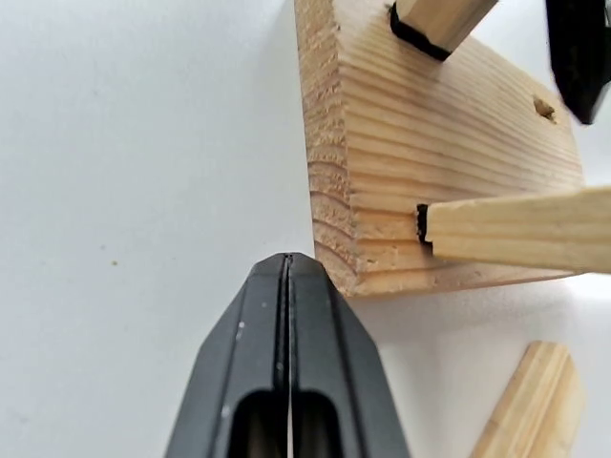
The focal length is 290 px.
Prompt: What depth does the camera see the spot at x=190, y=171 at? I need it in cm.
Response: 9.8 cm.

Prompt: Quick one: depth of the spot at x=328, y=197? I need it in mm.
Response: 111 mm.

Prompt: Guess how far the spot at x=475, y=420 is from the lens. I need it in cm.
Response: 14.8 cm.

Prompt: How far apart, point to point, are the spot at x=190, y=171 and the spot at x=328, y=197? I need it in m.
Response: 0.050 m.

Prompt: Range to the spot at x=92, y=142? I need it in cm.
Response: 8.7 cm.

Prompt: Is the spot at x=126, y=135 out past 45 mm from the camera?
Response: Yes.

